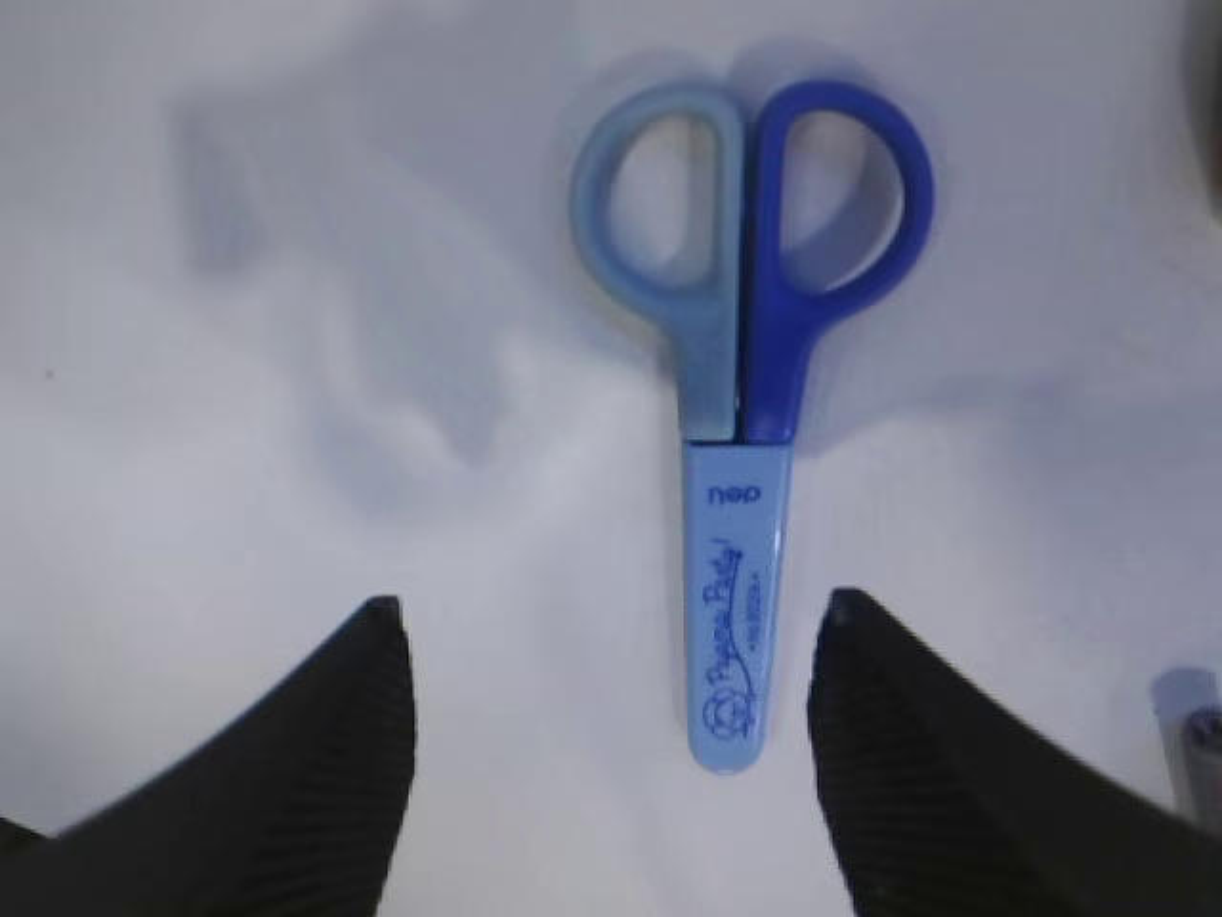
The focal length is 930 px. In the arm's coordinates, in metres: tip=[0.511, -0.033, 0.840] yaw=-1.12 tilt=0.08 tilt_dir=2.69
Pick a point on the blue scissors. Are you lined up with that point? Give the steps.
Blue scissors: at (741, 449)
Where the gripper would land: (616, 452)
Error right in the image ≈ 0.021 m
Error up in the image ≈ 0.004 m
Image right, in the arm's axes = (cos(yaw), sin(yaw)) = (cos(-1.12), sin(-1.12)) = (0.436, -0.900)
Image up, in the arm's axes = (-sin(yaw), cos(yaw)) = (0.900, 0.436)
Move = error right * image right + error up * image up = 0.021 * (0.436, -0.900) + 0.004 * (0.900, 0.436) = (0.013, -0.017) m
Target = tip + move = (0.511, -0.033) + (0.013, -0.017) = (0.524, -0.050) m
Length of the move = sqrt(0.013^2 + (-0.017)^2) = 0.021 m
Lined up (within 0.02 m)? 0.021 >= 0.02, so no
